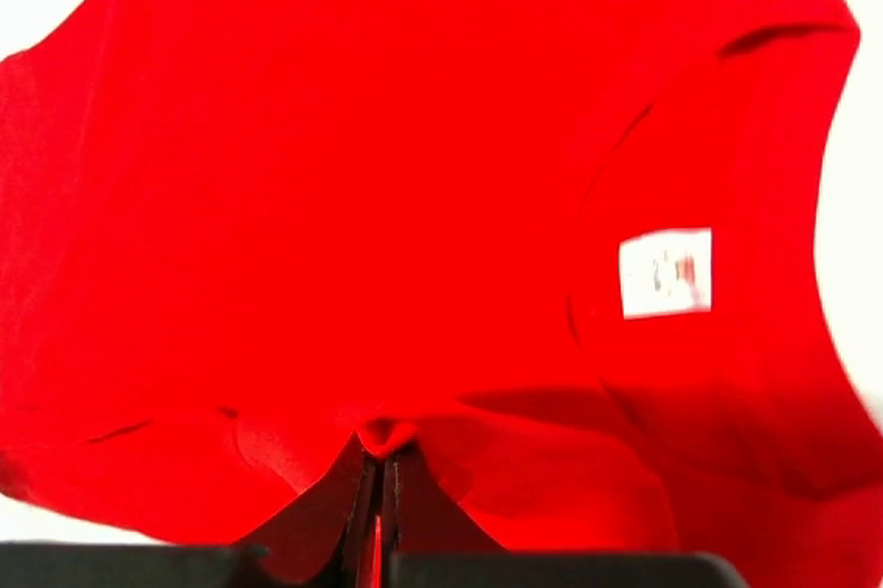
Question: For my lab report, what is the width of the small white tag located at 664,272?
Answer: 3.0 centimeters

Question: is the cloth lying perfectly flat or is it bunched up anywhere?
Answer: it's mostly spread out, but it's bunched up at the gripper tips with some creases around there.

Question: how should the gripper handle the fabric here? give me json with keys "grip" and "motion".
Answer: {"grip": "pinch a fold firmly so it doesn't slip", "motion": "lift slowly and smoothly so it doesn't snag or bunch up"}

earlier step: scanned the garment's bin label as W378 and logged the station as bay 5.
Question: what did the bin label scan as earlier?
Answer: the bin label scanned as W378.

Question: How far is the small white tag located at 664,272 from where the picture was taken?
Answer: 21.1 centimeters

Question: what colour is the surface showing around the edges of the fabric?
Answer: it's a plain white surface.

